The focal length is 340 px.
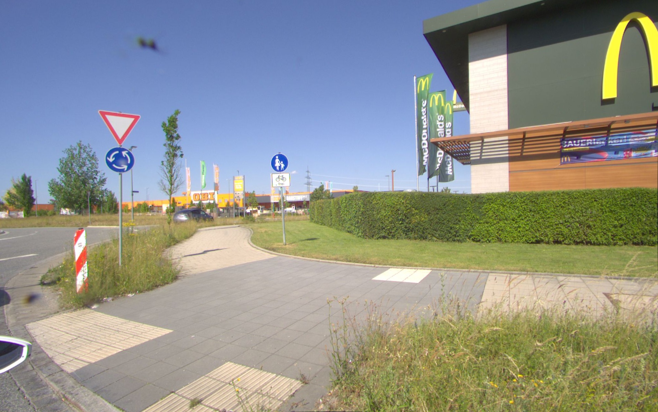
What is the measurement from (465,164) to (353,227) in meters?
14.4

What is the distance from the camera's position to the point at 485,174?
50.5 feet

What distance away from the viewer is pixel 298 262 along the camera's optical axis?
8.39 m

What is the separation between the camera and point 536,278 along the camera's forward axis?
231 inches

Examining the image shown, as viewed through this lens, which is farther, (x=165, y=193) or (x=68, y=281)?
(x=165, y=193)

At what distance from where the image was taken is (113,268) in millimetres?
7120

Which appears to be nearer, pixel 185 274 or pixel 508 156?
pixel 185 274

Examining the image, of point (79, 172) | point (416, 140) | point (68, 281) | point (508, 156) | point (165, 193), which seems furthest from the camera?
point (79, 172)

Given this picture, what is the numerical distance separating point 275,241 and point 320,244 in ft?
5.86

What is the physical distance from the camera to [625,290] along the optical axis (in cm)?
495

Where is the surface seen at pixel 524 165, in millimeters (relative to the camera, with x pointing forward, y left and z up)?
(14643, -8505, 1961)

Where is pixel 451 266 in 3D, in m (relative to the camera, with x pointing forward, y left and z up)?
(6.97, -2.53, -1.09)

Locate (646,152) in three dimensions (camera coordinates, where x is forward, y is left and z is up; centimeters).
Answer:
(1264, -1193, 217)

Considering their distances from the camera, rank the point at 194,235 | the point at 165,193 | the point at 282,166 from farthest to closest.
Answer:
the point at 165,193
the point at 194,235
the point at 282,166

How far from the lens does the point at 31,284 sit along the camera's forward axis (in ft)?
21.6

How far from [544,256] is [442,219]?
3.43m

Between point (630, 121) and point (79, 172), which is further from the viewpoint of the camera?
point (79, 172)

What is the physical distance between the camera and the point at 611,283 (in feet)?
17.7

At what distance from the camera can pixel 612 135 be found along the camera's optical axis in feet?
43.1

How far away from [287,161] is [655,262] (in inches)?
363

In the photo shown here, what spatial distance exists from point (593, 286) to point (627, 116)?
11.6m

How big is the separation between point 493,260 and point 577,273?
70.5 inches

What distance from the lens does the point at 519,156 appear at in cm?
1473
